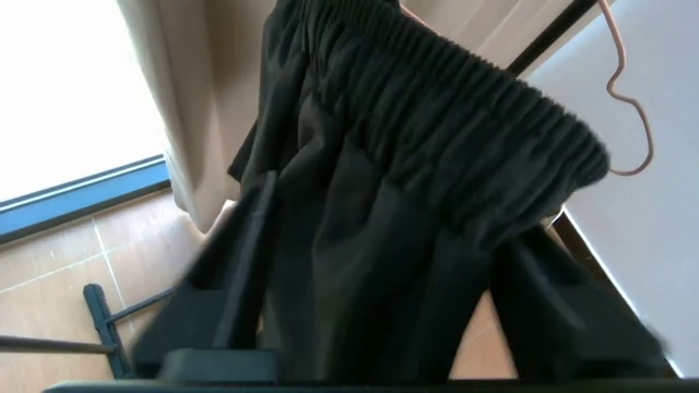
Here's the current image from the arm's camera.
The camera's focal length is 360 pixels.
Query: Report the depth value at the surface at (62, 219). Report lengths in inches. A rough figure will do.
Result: Roughly 42 in
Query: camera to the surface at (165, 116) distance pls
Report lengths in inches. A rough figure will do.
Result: Roughly 23 in
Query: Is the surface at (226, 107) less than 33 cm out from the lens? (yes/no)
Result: No
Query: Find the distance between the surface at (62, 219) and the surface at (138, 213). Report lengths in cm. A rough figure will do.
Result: Roughly 20 cm
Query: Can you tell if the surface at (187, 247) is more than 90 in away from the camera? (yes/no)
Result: No
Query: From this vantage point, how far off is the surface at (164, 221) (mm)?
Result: Roughly 1172 mm
